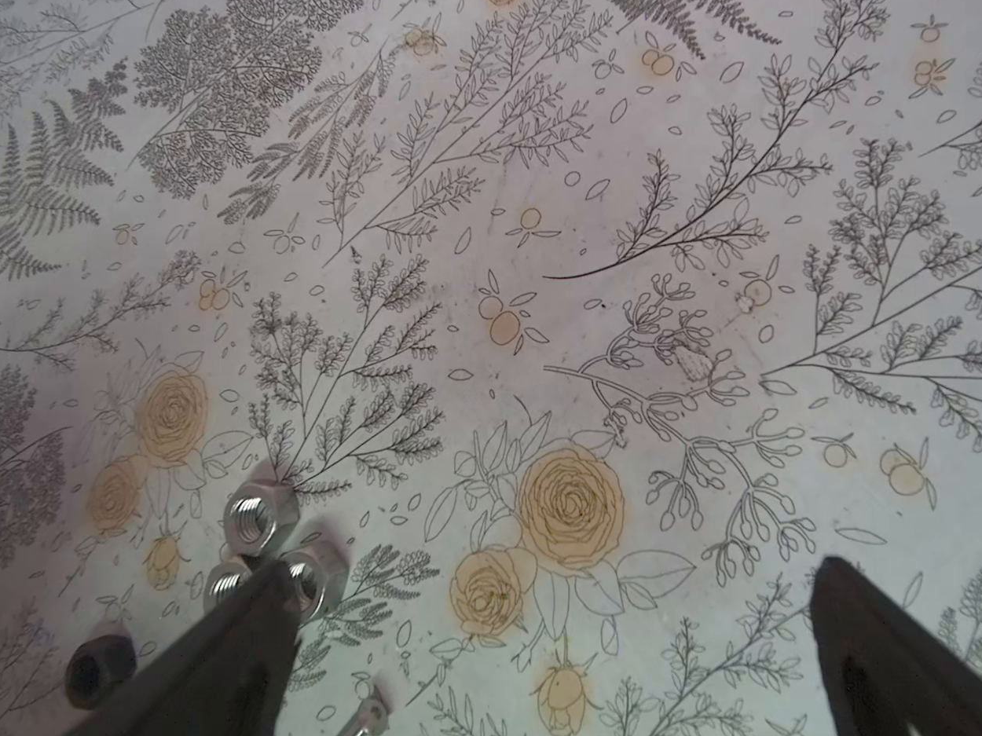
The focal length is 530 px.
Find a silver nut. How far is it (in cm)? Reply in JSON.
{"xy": [262, 504], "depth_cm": 21.3}
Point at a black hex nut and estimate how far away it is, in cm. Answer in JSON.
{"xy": [100, 668], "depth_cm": 20.9}
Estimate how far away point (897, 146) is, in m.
0.188
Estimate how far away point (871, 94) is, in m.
0.194
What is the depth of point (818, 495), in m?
0.171
